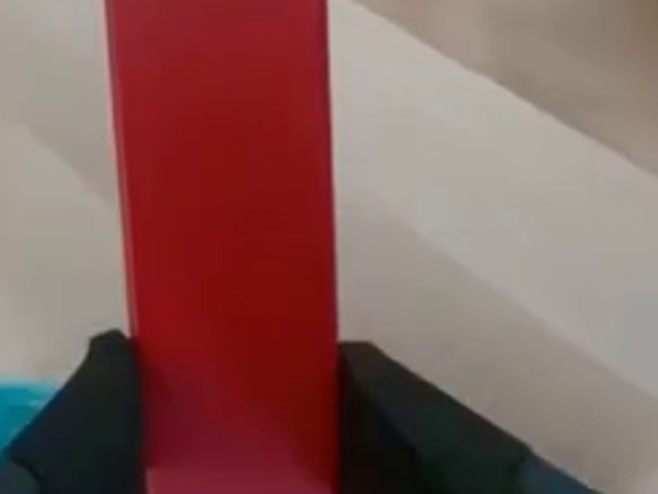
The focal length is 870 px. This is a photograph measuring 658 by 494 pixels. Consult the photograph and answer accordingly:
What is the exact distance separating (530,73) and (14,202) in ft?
0.542

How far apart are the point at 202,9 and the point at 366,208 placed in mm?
165

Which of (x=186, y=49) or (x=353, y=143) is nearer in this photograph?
(x=186, y=49)

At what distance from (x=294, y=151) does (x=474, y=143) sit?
6.41 inches

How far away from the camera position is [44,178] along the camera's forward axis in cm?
28.1

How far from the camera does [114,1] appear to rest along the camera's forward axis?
0.092 meters

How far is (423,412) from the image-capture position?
89 mm

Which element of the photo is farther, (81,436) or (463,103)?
(463,103)

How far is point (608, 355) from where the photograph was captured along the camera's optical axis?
0.774 ft

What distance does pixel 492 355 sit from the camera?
0.793 ft

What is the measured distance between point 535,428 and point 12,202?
17.6 centimetres

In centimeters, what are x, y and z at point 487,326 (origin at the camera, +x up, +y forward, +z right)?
(-2.1, 24.3, 4.0)

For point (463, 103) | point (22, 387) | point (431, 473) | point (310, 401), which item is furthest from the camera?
point (463, 103)

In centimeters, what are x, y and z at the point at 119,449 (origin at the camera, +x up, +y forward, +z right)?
(-1.8, 7.4, -1.8)

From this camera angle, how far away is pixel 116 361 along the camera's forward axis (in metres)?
0.096

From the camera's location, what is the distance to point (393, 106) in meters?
0.259

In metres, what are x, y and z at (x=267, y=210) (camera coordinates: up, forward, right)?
(0.004, 0.097, -0.007)

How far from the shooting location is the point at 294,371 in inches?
3.92

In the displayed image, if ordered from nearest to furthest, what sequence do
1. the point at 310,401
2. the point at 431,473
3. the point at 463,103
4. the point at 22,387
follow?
the point at 431,473
the point at 310,401
the point at 22,387
the point at 463,103

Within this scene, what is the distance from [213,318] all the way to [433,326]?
0.506ft

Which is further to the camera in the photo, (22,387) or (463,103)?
(463,103)

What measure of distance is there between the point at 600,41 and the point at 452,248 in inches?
2.64

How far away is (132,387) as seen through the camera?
90mm
